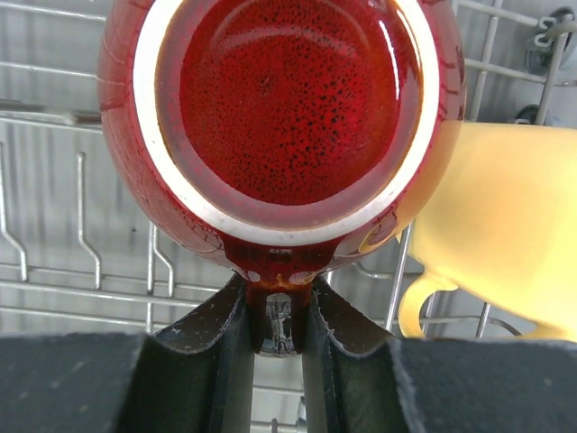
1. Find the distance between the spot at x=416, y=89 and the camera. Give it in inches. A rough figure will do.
3 inches.
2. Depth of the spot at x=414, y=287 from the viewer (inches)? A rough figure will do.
7 inches.
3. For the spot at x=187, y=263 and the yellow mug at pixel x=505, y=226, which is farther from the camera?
The spot at x=187, y=263.
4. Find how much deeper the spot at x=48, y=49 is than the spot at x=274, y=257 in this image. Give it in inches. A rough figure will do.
5 inches.
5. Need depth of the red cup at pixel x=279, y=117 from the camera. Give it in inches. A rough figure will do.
3 inches.
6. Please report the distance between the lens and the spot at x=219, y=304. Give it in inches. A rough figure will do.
4 inches.
